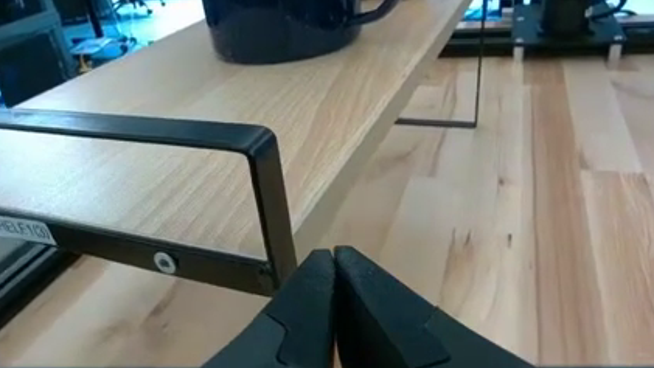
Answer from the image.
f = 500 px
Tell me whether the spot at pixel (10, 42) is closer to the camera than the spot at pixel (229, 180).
Nope
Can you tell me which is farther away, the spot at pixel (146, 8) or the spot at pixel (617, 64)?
The spot at pixel (146, 8), by depth.
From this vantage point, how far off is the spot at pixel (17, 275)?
Looks like 0.339 m.
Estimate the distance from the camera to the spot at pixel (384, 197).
I'd say 0.413 m.
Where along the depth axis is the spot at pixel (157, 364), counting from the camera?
0.280 m or so.
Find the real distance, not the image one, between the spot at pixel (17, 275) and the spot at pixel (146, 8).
About 4.656 m.
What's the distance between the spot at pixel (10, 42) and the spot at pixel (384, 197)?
My estimate is 2.973 m.
